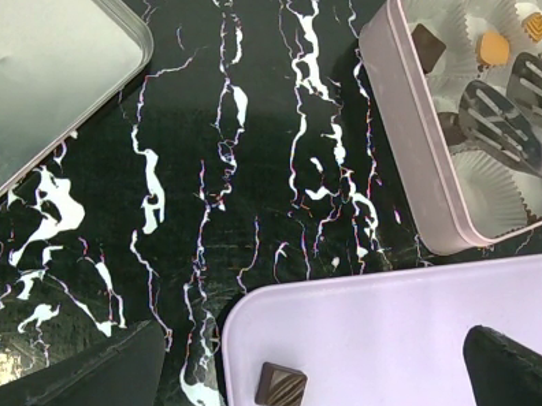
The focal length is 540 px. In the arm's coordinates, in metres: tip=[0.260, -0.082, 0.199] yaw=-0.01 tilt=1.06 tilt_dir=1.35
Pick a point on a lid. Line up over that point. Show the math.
Lid: at (7, 43)
Spot straight below the gripper: (204, 346)
Offset right in the picture ≈ -0.123 m
Offset up in the picture ≈ 0.171 m
Picture right, in the arm's axes = (cos(yaw), sin(yaw)) = (cos(-0.01), sin(-0.01)) = (1.000, -0.010)
Picture up, in the arm's axes = (-sin(yaw), cos(yaw)) = (0.010, 1.000)
Move = offset right × picture right + offset up × picture up = -0.123 × (1.000, -0.010) + 0.171 × (0.010, 1.000) = (-0.121, 0.172) m
New position = tip + move = (0.260, -0.082) + (-0.121, 0.172) = (0.139, 0.090) m
Distance to move = √((-0.121)² + 0.172²) = 0.210 m
Lined up before moving (within 0.02 m)? 0.210 ≥ 0.02, so no
